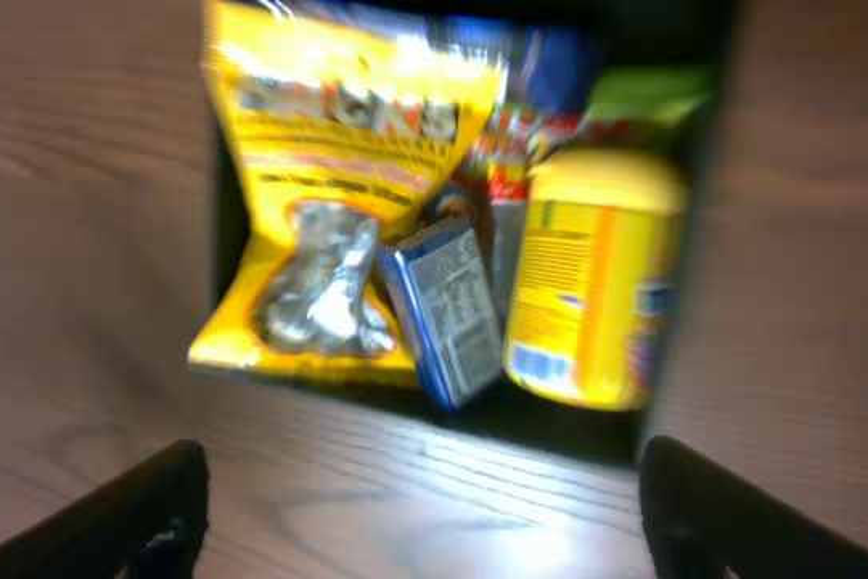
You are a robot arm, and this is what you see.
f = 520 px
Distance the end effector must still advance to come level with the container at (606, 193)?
~10.5 cm
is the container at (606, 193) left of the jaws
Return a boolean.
false
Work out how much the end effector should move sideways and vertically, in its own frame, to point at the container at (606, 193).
6.4 cm to the right / 2.6 cm up
